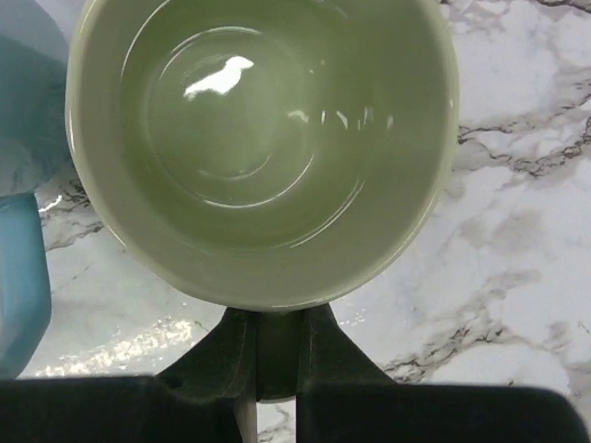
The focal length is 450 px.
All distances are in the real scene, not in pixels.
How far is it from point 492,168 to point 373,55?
0.108 m

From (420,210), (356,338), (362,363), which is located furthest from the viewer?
(356,338)

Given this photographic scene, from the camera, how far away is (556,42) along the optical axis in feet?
0.661

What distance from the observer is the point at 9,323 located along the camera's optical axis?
0.117m

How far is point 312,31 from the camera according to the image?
0.137 metres

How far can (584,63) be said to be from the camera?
20.5 centimetres

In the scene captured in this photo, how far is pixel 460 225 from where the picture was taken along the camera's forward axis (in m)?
0.208

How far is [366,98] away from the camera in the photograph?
135mm

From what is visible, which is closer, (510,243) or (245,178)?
(245,178)

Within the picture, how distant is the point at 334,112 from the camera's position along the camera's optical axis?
0.480 feet

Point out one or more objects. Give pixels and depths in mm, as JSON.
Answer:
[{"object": "pale green mug", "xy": [262, 125], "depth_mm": 154}]

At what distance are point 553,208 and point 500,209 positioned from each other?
1.15 inches

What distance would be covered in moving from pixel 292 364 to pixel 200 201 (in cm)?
7.9

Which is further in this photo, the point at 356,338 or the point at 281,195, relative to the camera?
the point at 356,338

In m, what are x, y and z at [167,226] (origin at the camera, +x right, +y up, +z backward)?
(-0.035, -0.001, -0.123)

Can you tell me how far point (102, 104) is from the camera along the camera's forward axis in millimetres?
103

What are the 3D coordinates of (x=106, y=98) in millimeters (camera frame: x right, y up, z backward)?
(-44, 29, -107)

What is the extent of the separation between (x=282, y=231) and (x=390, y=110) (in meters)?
0.048
